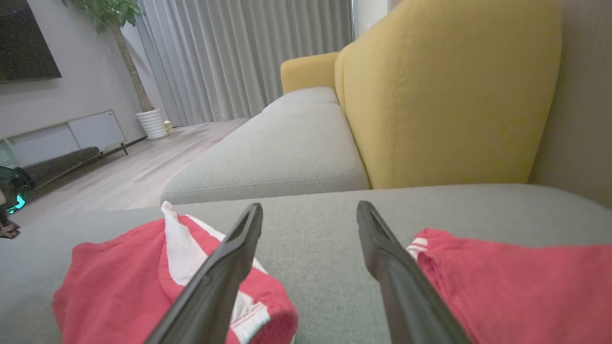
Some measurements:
<question>Checking: how far is the spot at pixel (x=217, y=63) from the spot at pixel (x=230, y=27)?
A. 0.5 m B. 0.8 m</question>
<answer>A</answer>
<question>Which lies at a shorter distance from the camera: the spot at pixel (x=177, y=128) or the spot at pixel (x=90, y=315)?
A. the spot at pixel (x=177, y=128) B. the spot at pixel (x=90, y=315)</question>
<answer>B</answer>
<question>please estimate depth for the spot at pixel (x=230, y=27)
A. 2.0 m B. 5.1 m C. 3.2 m</question>
<answer>C</answer>
<question>What distance separates the spot at pixel (x=217, y=63) from the camera?
A. 3.4 m B. 2.3 m</question>
<answer>A</answer>
<question>camera to the spot at pixel (x=273, y=96) distance pls
A. 3.6 m B. 2.2 m C. 5.8 m D. 9.2 m</question>
<answer>A</answer>
<question>For this image, is the camera closer to the spot at pixel (x=546, y=296) or not, when compared with the spot at pixel (x=441, y=123)?
A. Yes B. No</question>
<answer>A</answer>
<question>Can you measure the spot at pixel (x=273, y=96) to the spot at pixel (x=441, y=123)?
A. 3.5 m B. 7.1 m</question>
<answer>A</answer>
